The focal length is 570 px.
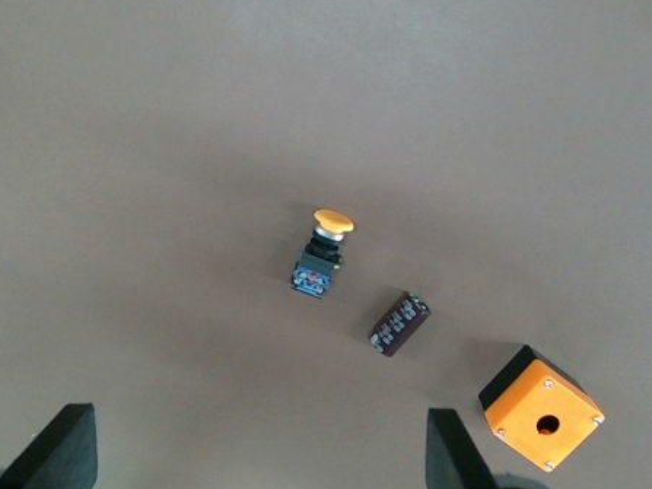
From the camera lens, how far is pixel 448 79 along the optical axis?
0.513m

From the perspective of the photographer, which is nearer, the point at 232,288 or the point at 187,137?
the point at 187,137

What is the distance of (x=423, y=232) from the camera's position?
0.555m

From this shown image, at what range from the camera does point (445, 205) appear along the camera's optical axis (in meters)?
0.546

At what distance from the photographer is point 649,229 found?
1.789 ft

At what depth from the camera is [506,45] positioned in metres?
0.502

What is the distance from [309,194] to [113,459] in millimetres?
383

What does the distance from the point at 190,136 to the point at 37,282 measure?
23.2cm

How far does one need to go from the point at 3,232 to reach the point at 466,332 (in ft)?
1.601

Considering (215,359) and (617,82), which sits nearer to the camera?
(617,82)

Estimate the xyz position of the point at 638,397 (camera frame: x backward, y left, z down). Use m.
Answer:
(-0.595, -0.319, 0.157)

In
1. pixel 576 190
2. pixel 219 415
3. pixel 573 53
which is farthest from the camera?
pixel 219 415

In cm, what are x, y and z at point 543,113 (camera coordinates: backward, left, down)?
(-51.8, -19.9, -12.1)

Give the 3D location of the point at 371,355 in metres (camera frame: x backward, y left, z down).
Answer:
(-0.594, -0.046, 0.114)

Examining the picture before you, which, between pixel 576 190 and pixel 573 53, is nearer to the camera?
pixel 573 53

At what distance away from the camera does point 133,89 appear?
1.725 ft

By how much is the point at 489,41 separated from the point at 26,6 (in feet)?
1.411

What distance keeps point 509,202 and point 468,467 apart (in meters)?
0.454

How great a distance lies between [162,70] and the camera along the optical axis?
0.520 meters

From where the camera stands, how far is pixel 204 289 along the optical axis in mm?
581

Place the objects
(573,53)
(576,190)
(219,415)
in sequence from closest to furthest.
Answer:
(573,53) → (576,190) → (219,415)

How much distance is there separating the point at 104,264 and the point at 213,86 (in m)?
0.218

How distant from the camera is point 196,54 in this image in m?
0.515
